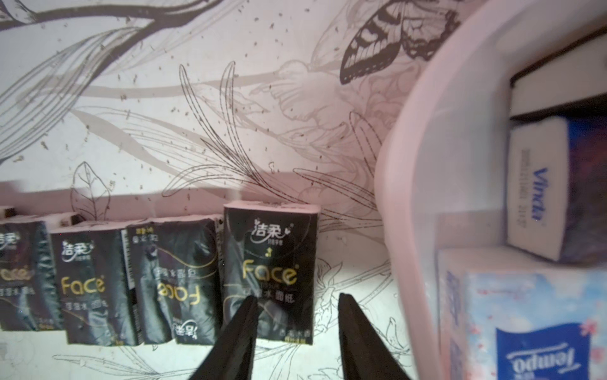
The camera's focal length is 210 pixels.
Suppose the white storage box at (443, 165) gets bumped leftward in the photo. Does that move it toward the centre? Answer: yes
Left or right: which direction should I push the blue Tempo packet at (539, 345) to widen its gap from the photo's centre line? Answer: right
